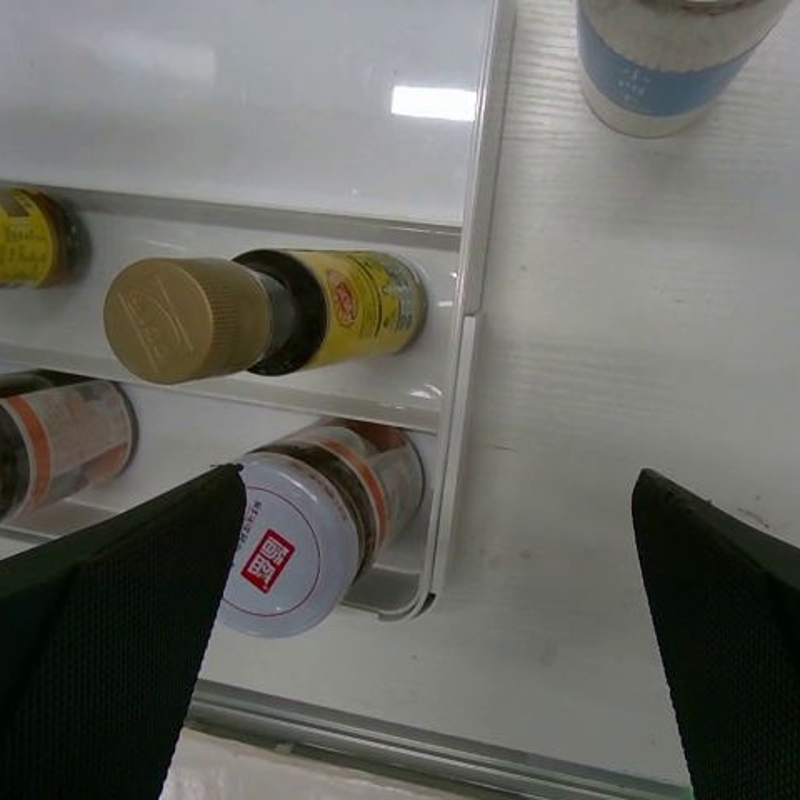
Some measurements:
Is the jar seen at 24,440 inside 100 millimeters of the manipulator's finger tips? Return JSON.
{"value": false}

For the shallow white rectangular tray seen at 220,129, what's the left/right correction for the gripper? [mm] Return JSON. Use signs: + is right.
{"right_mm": -103}

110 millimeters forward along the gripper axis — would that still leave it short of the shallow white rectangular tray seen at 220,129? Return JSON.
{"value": true}

